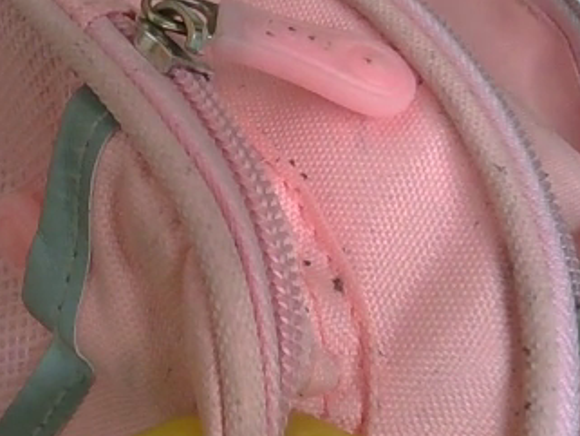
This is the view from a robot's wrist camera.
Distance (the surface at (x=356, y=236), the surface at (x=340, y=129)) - 1.5 cm
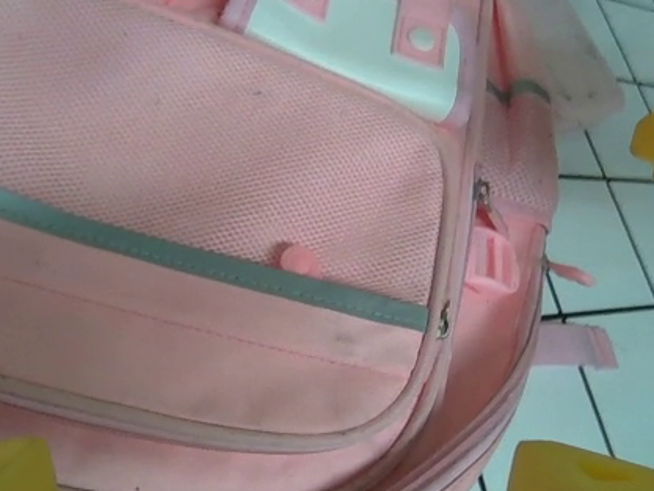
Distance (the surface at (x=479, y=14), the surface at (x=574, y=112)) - 16.8 cm
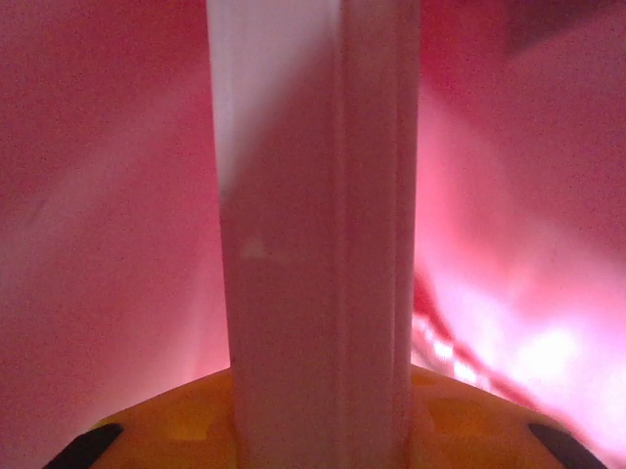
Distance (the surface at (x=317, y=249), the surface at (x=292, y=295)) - 0.8 cm
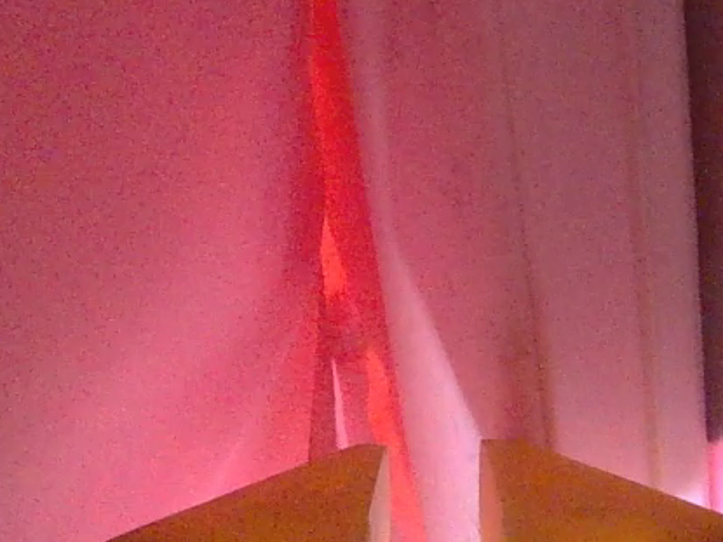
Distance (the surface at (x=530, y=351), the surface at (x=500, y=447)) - 1.3 cm
